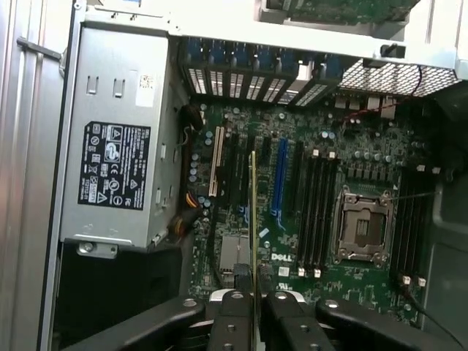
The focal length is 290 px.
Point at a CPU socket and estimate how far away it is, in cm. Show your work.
Position in the image: (363, 217)
Edges: (359, 259), (365, 196)
Size in pixels = sqrt((365 - 359)^2 + (259 - 196)^2) = 63 px
Actual size: about 8.2 cm
Distance from the camera = focal length * actual size / size in pixels = 290 * 8.2 / 63 = 37.7 cm
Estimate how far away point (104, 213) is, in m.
0.22
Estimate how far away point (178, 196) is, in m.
0.36
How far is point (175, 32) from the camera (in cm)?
21.5
